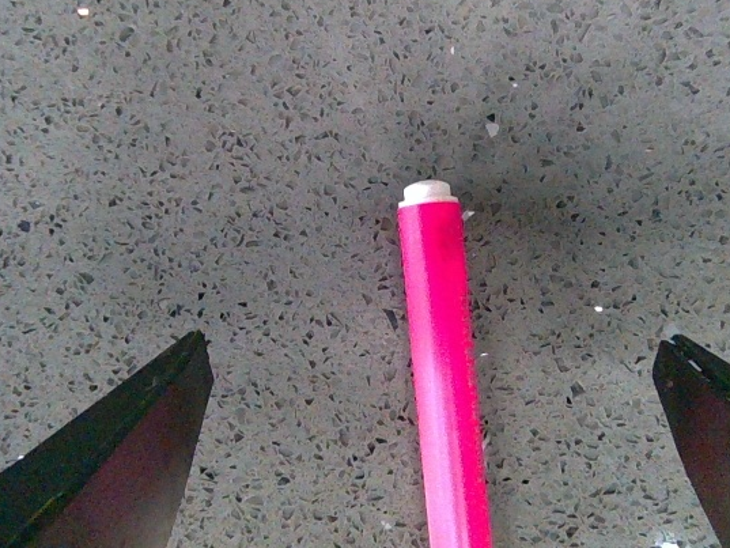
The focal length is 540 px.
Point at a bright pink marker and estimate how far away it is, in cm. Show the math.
Pixel: (442, 371)
Edge pixels: (412, 367), (474, 362)
Size in the image = √((474 − 412)² + (367 − 362)²) = 62 px
Physical size ≈ 1.5 cm
Distance = focal length × physical size / size in the image = 540 × 1.5 / 62 = 13.1 cm
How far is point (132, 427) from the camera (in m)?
0.074
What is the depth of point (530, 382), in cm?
13.7
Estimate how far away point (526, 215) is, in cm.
14.0
